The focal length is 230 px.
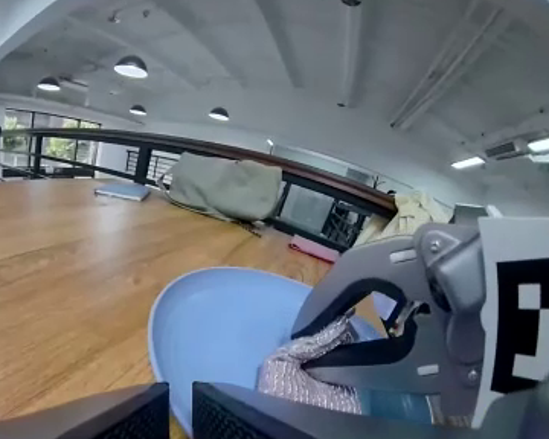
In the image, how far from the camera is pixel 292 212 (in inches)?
246.06

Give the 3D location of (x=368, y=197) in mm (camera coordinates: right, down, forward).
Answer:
(320, -80, 832)

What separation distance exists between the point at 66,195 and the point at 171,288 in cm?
49.6

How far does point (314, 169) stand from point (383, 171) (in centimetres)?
591.6

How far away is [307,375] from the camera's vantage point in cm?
15.2

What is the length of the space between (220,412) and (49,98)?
704.0cm

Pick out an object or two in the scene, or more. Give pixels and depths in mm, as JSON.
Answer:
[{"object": "scrubber", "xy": [284, 377], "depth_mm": 138}, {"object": "plate", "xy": [221, 313], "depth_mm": 195}]

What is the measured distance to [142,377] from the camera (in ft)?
0.354

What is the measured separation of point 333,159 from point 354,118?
1091 mm

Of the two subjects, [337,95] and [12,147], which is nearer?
[12,147]

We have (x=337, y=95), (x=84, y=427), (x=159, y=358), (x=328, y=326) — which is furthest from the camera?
(x=337, y=95)

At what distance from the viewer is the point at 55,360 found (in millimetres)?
82

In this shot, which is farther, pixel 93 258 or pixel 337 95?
pixel 337 95

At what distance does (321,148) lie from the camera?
19.560 feet

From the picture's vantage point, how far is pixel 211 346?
0.152m

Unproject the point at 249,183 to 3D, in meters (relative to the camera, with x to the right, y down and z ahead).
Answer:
(-0.069, -0.104, 0.678)

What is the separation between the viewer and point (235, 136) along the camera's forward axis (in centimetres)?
599.6

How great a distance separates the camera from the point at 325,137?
5.868 m
